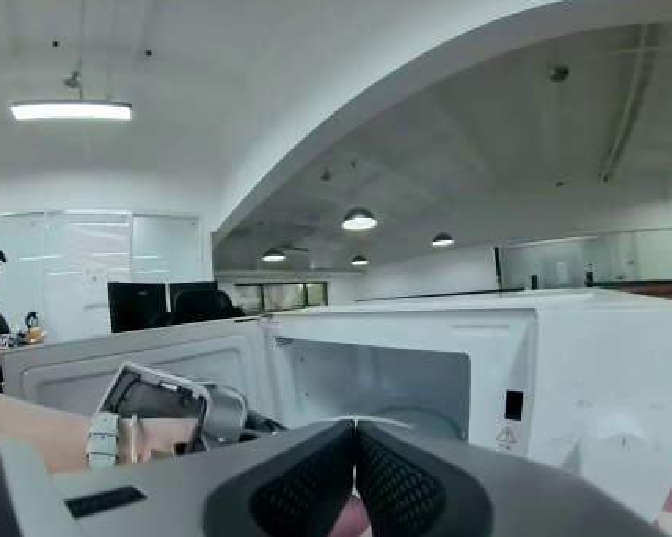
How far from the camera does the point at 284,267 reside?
5.943m

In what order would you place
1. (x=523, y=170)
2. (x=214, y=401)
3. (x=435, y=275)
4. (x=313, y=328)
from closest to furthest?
(x=214, y=401), (x=313, y=328), (x=523, y=170), (x=435, y=275)

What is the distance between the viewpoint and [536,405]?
0.088m

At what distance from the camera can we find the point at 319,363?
412mm

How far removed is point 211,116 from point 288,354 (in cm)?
368.9

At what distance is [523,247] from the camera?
422.7 centimetres

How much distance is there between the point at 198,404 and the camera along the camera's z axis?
0.454ft

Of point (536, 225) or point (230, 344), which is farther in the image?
point (536, 225)

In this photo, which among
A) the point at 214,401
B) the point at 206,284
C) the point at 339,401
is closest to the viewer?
the point at 214,401

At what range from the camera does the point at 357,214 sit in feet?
10.999

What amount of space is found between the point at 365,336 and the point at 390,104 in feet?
4.880

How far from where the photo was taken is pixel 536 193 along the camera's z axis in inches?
149.79

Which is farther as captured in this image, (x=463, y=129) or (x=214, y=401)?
(x=463, y=129)

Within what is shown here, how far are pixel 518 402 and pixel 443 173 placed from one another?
4.531 meters

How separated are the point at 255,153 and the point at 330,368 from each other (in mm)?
2442

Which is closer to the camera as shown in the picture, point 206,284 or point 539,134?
point 206,284

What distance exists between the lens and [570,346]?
81 millimetres

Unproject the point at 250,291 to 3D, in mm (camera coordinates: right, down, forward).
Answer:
(-2087, 515, 5673)

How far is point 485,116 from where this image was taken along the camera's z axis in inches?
100.18

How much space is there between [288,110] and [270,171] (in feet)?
1.739

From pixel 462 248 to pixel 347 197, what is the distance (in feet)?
8.951

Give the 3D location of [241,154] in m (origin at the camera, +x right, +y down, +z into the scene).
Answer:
(-1.093, -1.328, 2.633)

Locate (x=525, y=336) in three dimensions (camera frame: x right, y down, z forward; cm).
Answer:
(11.7, 3.9, 11.7)
